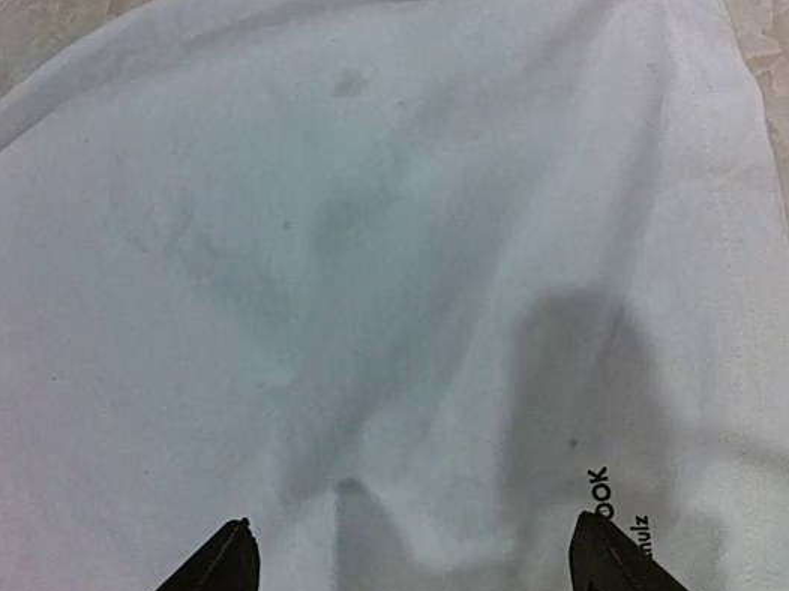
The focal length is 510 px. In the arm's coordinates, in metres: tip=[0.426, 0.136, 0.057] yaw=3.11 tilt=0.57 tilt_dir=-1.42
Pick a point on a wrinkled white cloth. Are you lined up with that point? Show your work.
Wrinkled white cloth: at (374, 249)
Where the gripper would land: (432, 487)
Error right in the picture ≈ -0.016 m
Error up in the picture ≈ 0.071 m
Picture right, in the arm's axes = (cos(yaw), sin(yaw)) = (cos(3.11), sin(3.11)) = (-1.000, 0.032)
Picture up, in the arm's axes = (-sin(yaw), cos(yaw)) = (-0.032, -1.000)
Move = error right × picture right + error up × picture up = -0.016 × (-1.000, 0.032) + 0.071 × (-0.032, -1.000) = (0.014, -0.072) m
Goal = tip + move = (0.426, 0.136) + (0.014, -0.072) = (0.440, 0.064) m
Distance to move = √(0.014² + (-0.072)²) = 0.073 m
Lined up (within 0.02 m)? 0.073 ≥ 0.02, so no
